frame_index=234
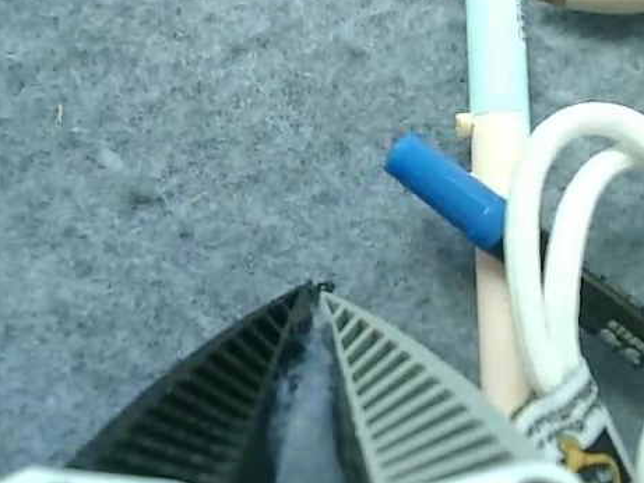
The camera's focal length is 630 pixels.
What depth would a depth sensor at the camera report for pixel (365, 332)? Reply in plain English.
The z-distance from the camera to pixel (365, 332) is 0.112 m.
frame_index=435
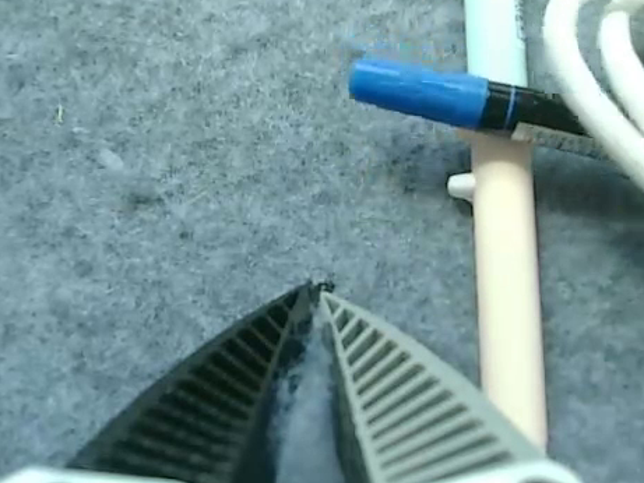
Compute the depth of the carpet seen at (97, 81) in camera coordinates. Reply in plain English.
From the lens, the carpet seen at (97, 81) is about 0.154 m away.
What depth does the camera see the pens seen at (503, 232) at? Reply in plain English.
In this image, the depth of the pens seen at (503, 232) is roughly 0.125 m.
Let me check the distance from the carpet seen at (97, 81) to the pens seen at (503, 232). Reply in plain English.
The pens seen at (503, 232) lie at a distance from the carpet seen at (97, 81) of about 0.103 m.
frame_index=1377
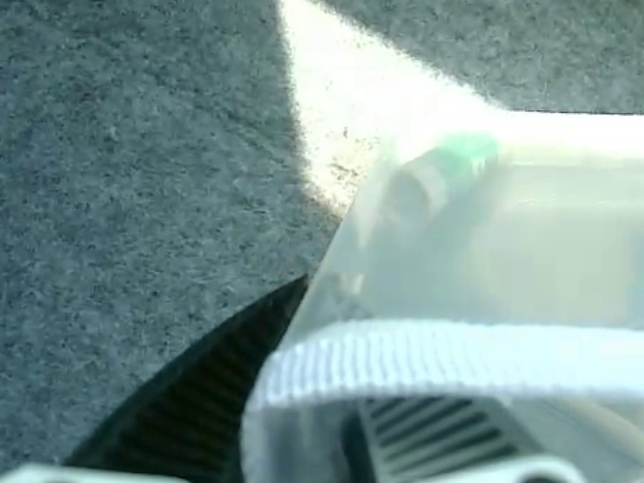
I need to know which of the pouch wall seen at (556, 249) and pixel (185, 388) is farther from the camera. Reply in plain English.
Of the pair the pouch wall seen at (556, 249) and pixel (185, 388), the one farther out is the pouch wall seen at (556, 249).
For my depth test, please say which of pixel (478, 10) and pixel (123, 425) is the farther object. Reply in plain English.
Between pixel (478, 10) and pixel (123, 425), the greater distance from the camera belongs to pixel (478, 10).
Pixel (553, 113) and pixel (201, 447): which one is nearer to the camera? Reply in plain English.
Of pixel (553, 113) and pixel (201, 447), nearest the camera position is pixel (201, 447).
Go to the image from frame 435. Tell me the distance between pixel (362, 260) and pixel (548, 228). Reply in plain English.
Going straight from pixel (362, 260) to pixel (548, 228) covers 0.040 m.
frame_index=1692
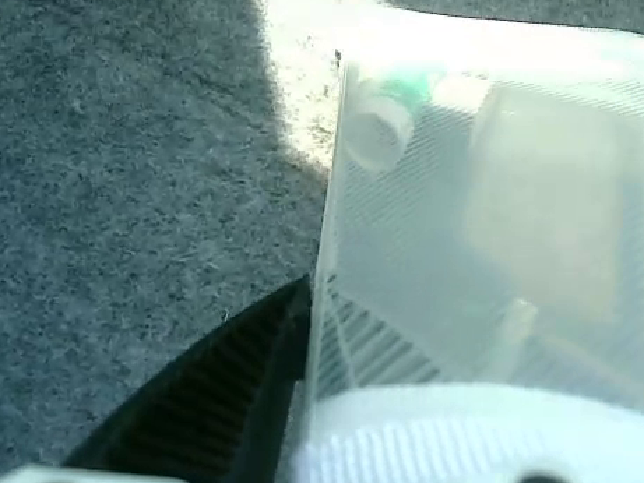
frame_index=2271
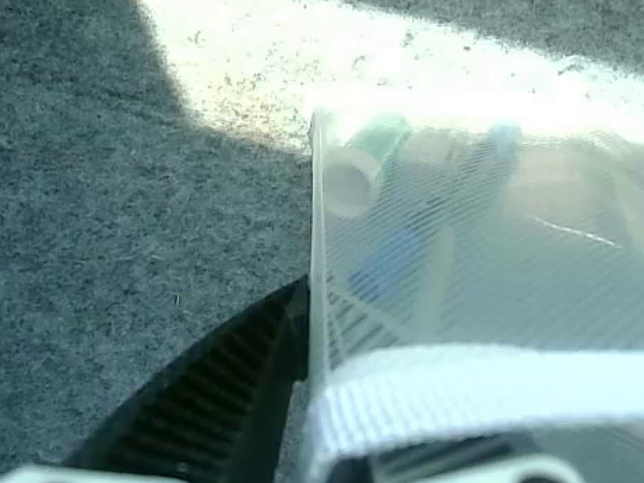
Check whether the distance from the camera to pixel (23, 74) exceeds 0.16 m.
yes
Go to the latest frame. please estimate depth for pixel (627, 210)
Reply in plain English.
Pixel (627, 210) lies at roughly 0.255 m from the camera.
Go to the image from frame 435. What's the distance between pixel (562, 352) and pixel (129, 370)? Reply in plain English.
The distance from pixel (562, 352) to pixel (129, 370) is 0.095 m.
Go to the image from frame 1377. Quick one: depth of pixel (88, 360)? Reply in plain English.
The photo places pixel (88, 360) at a depth of 0.259 m.
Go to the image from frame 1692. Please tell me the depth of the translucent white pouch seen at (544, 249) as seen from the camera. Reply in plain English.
The camera's distance to the translucent white pouch seen at (544, 249) comes out to 0.252 m.
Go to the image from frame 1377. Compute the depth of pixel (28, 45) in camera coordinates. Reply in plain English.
Looking through the camera, pixel (28, 45) is about 0.275 m away.
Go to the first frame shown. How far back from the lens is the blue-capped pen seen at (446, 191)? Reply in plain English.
From the lens, the blue-capped pen seen at (446, 191) is about 0.119 m away.
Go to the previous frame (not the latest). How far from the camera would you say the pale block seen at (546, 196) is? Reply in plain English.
The depth of the pale block seen at (546, 196) is 0.256 m.
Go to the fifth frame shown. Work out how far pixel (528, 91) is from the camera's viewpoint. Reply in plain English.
The depth at pixel (528, 91) is 0.273 m.
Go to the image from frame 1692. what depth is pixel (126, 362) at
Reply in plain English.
The depth at pixel (126, 362) is 0.246 m.
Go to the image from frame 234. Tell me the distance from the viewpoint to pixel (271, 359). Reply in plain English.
Pixel (271, 359) appears at a camera distance of 0.105 m.
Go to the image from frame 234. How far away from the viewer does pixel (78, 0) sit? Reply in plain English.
Pixel (78, 0) is at a depth of 0.156 m.
